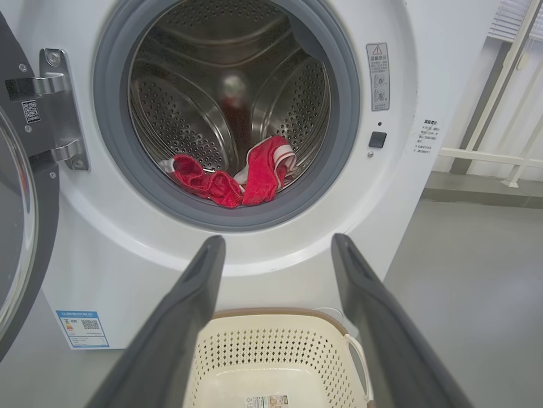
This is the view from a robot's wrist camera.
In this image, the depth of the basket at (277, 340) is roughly 55 centimeters.
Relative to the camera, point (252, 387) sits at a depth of 52 centimeters.
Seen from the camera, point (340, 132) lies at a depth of 38 centimeters.
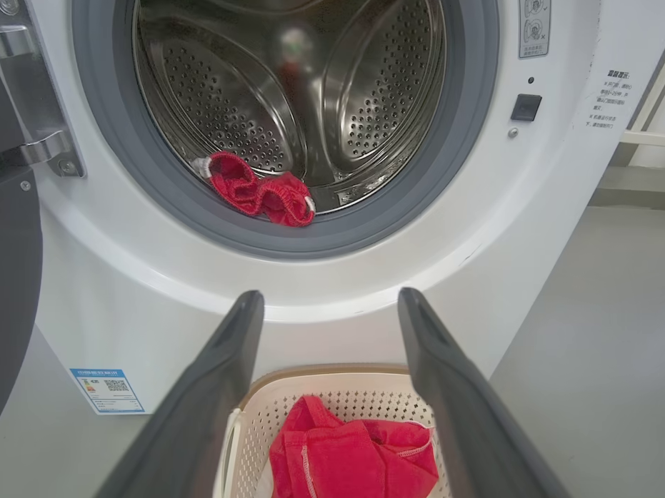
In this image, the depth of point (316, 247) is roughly 38 centimeters.
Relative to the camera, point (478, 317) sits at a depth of 44 centimeters.
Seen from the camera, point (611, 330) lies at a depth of 73 centimeters.
